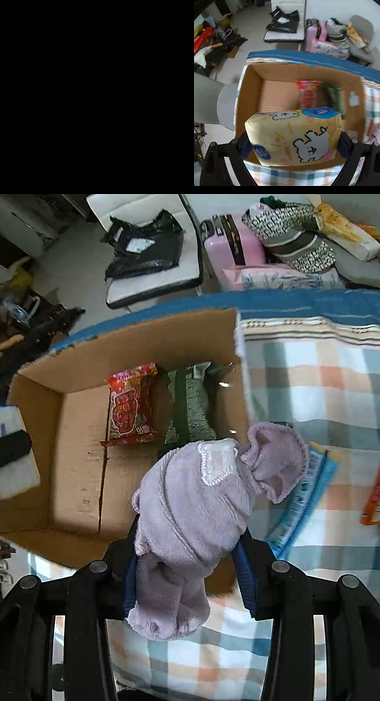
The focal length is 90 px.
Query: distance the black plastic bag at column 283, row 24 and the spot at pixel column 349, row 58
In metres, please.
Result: 0.891
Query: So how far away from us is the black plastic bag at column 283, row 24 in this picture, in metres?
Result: 0.739
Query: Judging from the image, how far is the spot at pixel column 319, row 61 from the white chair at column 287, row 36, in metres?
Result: 0.647
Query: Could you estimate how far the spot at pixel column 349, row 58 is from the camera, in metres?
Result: 0.850
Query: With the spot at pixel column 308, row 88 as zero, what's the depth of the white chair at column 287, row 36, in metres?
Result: 0.494
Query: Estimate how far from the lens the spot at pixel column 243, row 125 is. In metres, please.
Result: 0.205
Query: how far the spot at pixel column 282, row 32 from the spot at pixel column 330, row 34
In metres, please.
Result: 0.514
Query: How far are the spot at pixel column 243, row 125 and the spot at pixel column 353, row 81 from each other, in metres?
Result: 0.360
